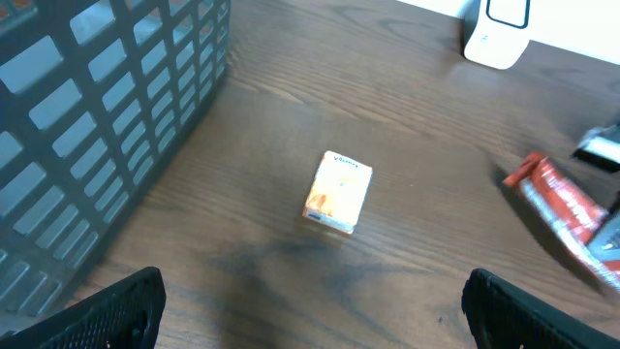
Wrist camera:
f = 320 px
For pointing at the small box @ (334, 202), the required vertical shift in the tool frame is down.
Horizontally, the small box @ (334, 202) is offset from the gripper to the right.
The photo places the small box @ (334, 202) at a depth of 0.304 meters.
